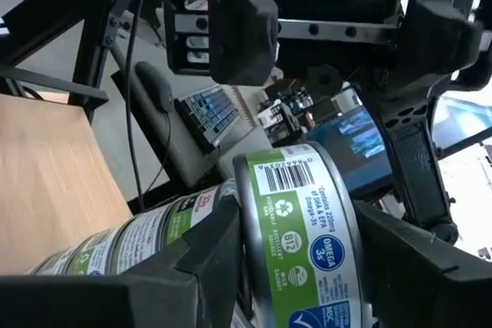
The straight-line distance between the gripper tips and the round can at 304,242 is 2 centimeters.
